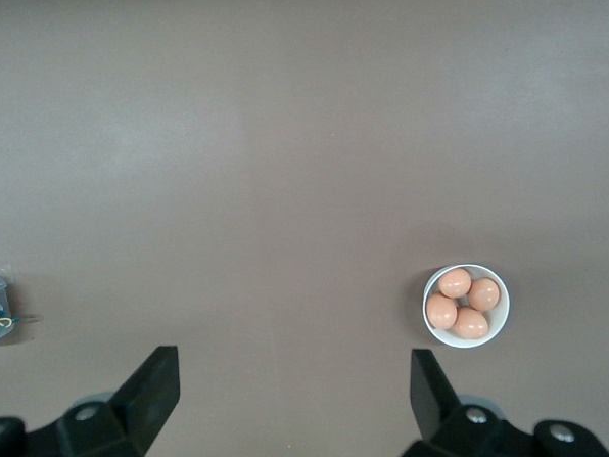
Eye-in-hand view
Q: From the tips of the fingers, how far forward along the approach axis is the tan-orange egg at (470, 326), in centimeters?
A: 34.7 centimeters forward.
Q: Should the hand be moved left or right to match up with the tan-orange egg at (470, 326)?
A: Right for the tan-orange egg at (470, 326).
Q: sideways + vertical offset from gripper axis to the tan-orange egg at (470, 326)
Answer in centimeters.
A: Shift 20.9 centimeters right and 13.3 centimeters down.
